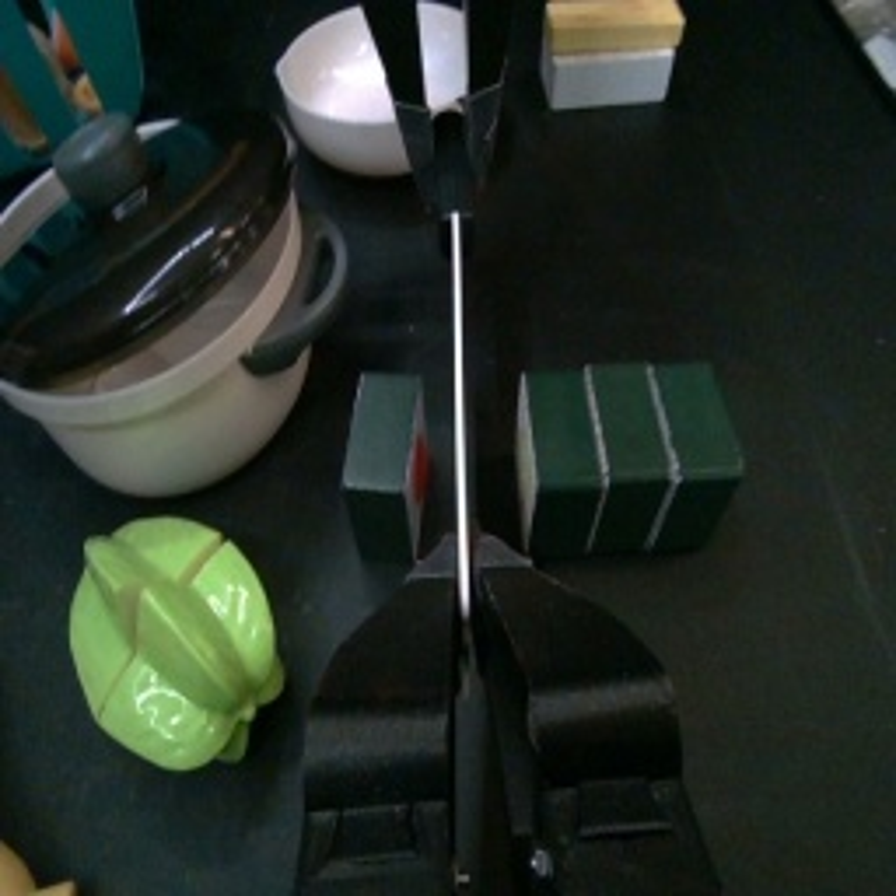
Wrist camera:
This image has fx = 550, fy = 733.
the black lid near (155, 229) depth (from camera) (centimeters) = 17.0
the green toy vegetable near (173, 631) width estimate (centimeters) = 6.2
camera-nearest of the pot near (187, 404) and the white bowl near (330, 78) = pot
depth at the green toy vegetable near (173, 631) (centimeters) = 15.7
